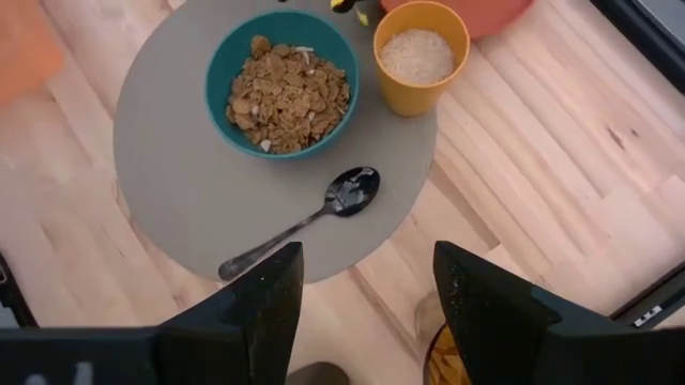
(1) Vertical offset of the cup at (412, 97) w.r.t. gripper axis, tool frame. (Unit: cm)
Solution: up: 2.7
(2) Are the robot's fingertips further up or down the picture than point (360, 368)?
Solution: up
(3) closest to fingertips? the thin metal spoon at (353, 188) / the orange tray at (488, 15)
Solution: thin metal spoon
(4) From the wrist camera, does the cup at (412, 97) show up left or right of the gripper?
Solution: right
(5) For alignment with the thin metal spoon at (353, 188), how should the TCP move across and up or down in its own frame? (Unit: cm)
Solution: right: 0.3, down: 6.2
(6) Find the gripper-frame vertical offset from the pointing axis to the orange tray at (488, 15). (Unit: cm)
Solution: up: 10.8
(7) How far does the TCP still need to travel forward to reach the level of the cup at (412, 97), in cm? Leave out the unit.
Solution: 23.6
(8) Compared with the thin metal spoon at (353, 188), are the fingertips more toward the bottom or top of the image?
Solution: bottom
